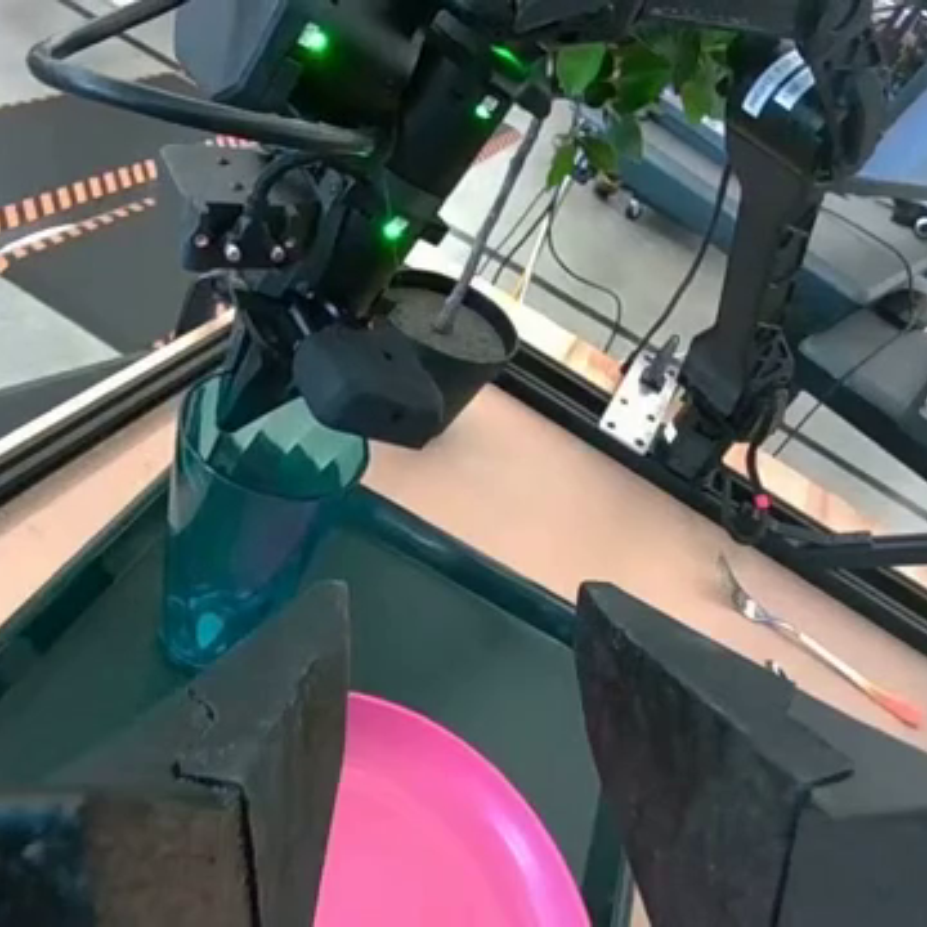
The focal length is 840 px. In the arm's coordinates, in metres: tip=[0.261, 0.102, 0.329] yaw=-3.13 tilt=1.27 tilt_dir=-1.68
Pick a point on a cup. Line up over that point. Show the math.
Cup: pixel (263, 477)
Spot straight below the gripper: below the image
Error right in the image ≈ -0.005 m
Error up in the image ≈ 0.259 m
Image right, in the arm's axes = (cos(yaw), sin(yaw)) = (cos(-3.13), sin(-3.13)) = (-1.000, -0.012)
Image up, in the arm's axes = (-sin(yaw), cos(yaw)) = (0.012, -1.000)
Move = error right * image right + error up * image up = -0.005 * (-1.000, -0.012) + 0.259 * (0.012, -1.000) = (0.008, -0.259) m
Goal = tip + move = (0.261, 0.102) + (0.008, -0.259) = (0.269, -0.157) m
Distance to move = sqrt(0.008^2 + (-0.259)^2) = 0.259 m
Lined up to begin with (within 0.02 m)? 0.259 >= 0.02, so no
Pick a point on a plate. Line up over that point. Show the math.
Plate: pixel (441, 858)
Spot straight below the gripper: below the image
Error right in the image ≈ 0.140 m
Error up in the image ≈ 0.146 m
Image right, in the arm's axes = (cos(yaw), sin(yaw)) = (cos(-3.13), sin(-3.13)) = (-1.000, -0.012)
Image up, in the arm's axes = (-sin(yaw), cos(yaw)) = (0.012, -1.000)
Move = error right * image right + error up * image up = 0.140 * (-1.000, -0.012) + 0.146 * (0.012, -1.000) = (-0.138, -0.148) m
Goal = tip + move = (0.261, 0.102) + (-0.138, -0.148) = (0.123, -0.046) m
Distance to move = sqrt((-0.138)^2 + (-0.148)^2) = 0.202 m
Lined up to begin with (within 0.02 m)? 0.202 >= 0.02, so no
